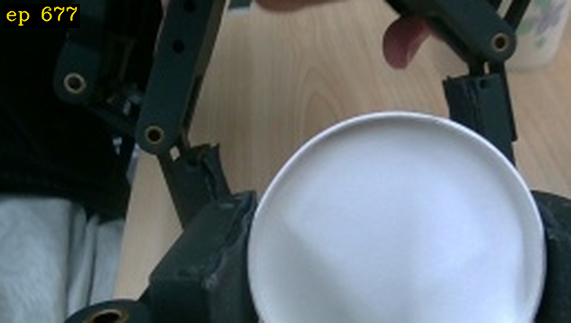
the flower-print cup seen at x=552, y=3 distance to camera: 26 cm
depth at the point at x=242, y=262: 8 cm
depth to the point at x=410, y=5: 14 cm
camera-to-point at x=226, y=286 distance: 8 cm
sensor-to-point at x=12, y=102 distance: 36 cm
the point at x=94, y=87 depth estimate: 13 cm
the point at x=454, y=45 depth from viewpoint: 14 cm
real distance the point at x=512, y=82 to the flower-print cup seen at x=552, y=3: 5 cm
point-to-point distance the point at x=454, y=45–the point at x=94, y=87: 10 cm
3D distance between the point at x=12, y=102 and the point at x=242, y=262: 34 cm
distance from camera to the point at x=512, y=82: 30 cm
